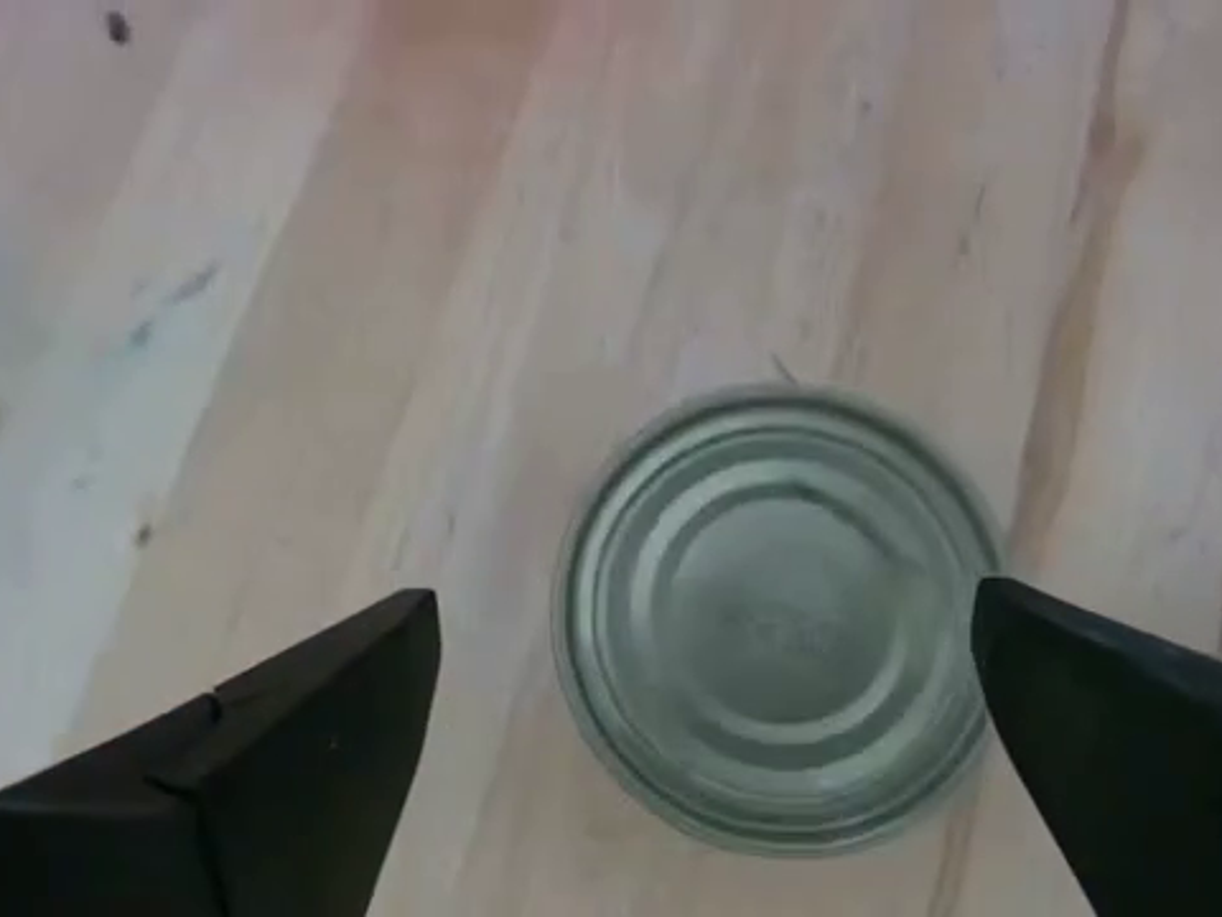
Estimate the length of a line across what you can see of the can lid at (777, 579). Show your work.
Actual size ≈ 10.1 cm
Edge pixels: (752, 852), (796, 387)
Size in pixels = √((796 - 752)² + (852 - 387)²) = 467 px
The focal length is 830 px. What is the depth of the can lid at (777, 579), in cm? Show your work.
Distance = focal length · actual size / size in pixels = 830 · 10.1 / 467 = 18.0 cm
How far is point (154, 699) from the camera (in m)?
0.180
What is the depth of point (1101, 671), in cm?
8.1
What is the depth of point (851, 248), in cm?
20.0
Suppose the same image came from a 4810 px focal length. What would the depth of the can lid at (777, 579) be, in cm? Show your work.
Distance = focal length · actual size / size in pixels = 4810 · 10.1 / 467 = 104.0 cm
